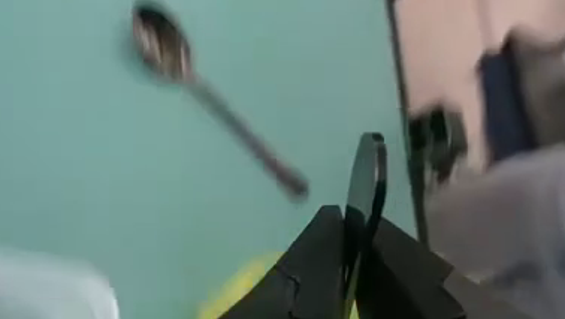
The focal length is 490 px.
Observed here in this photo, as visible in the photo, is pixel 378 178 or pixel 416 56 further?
pixel 416 56

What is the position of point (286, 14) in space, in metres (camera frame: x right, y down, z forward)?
(0.004, -0.123, 0.406)

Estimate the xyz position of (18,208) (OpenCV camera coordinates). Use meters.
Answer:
(-0.130, 0.024, 0.246)

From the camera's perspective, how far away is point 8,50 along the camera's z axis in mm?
268

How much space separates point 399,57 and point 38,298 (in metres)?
0.38

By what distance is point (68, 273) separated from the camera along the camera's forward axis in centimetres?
24.9

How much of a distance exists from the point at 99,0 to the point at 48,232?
0.491ft

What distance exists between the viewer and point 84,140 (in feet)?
0.90

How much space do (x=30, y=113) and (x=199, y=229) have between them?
113mm

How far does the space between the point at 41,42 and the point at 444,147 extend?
30.4 centimetres

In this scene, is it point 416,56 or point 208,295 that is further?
point 416,56

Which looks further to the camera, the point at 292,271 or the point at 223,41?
the point at 223,41

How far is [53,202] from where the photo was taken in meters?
0.26

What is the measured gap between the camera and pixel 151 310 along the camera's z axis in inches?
10.49

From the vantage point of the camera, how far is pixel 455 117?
1.339 ft

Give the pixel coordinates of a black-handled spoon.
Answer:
(363, 174)

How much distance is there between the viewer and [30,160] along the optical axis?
0.841ft

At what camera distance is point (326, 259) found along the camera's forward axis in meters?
0.08
